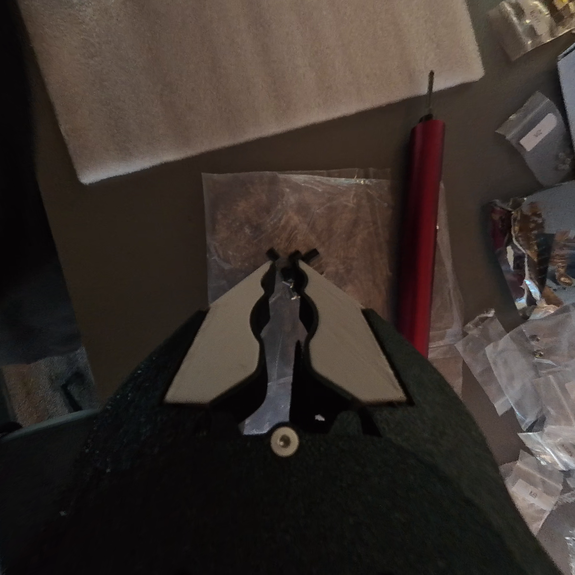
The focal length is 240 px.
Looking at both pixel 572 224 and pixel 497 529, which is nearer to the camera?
pixel 497 529

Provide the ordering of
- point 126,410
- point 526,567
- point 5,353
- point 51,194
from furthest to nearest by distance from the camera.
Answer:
1. point 5,353
2. point 51,194
3. point 126,410
4. point 526,567

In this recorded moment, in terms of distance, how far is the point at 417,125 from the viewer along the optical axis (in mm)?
157

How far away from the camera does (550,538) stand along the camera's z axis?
0.182 metres

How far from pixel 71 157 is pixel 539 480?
0.387 m

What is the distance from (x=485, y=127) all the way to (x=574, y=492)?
273 mm

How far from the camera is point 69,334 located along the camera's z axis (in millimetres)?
209

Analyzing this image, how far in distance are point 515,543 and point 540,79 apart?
0.910 feet

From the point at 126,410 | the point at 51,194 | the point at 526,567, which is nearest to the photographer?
the point at 526,567

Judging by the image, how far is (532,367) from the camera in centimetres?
17.2

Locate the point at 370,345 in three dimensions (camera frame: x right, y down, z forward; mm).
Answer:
(27, 19, 79)

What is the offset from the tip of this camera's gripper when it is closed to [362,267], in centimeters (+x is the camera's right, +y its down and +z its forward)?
(5.3, 0.1, 1.6)

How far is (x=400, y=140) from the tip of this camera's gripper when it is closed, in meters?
0.120

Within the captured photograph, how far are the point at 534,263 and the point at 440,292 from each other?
0.193 feet

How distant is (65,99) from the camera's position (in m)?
0.149

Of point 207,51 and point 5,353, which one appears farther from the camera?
point 5,353

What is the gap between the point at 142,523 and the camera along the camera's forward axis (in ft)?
0.134

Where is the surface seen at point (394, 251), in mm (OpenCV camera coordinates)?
(76, -26, 170)

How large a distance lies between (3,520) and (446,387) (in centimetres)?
131.9

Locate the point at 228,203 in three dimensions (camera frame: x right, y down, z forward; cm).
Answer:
(-3.9, -5.5, 15.9)

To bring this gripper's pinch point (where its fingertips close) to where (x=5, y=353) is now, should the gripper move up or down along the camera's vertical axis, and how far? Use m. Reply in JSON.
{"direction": "down", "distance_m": 0.064}

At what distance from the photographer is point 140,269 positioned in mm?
156

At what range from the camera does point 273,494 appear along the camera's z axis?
0.044m

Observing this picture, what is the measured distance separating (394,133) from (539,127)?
0.106 metres

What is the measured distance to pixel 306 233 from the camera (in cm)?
16.4

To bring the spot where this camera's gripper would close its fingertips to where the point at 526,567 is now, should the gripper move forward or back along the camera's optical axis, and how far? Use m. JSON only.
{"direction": "back", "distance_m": 0.113}

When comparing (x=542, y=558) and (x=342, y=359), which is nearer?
(x=542, y=558)
